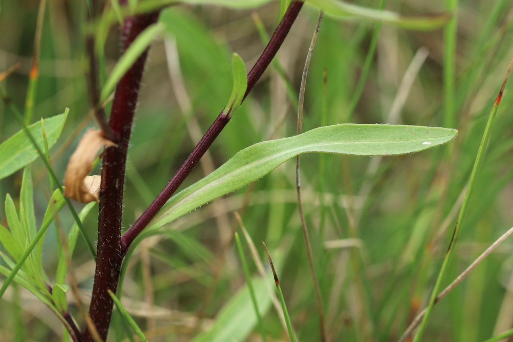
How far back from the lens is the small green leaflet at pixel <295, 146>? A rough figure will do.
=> 109 mm
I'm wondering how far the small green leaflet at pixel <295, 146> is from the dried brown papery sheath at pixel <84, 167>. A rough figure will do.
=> 35 mm
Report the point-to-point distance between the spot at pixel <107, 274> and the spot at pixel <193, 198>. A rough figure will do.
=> 20 mm
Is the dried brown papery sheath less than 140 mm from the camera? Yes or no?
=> yes
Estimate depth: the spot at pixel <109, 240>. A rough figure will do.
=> 108 mm
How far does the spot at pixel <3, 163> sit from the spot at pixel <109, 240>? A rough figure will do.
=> 28 mm
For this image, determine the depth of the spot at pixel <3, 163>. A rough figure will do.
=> 120 mm
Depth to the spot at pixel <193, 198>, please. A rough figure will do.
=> 110 mm
